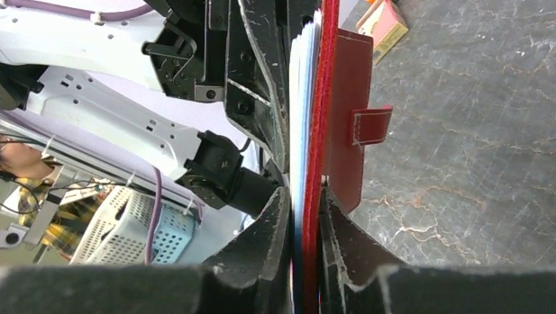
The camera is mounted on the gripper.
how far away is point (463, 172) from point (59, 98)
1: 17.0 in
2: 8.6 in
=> 1
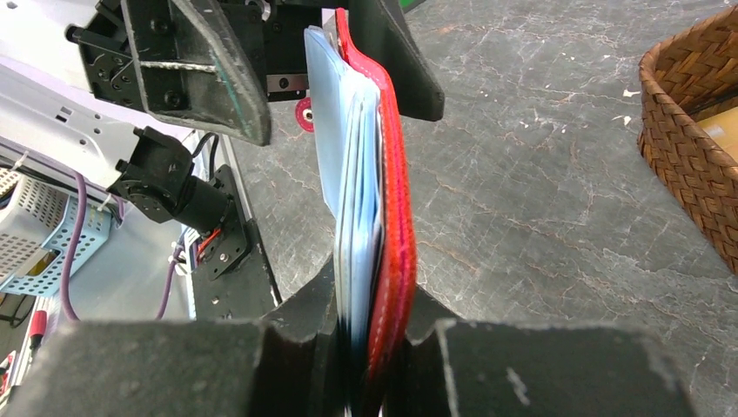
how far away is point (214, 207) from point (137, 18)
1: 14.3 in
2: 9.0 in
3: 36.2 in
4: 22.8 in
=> 1
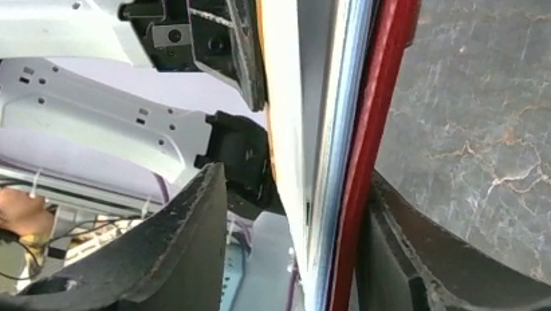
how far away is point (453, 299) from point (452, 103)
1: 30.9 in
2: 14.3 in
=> 2
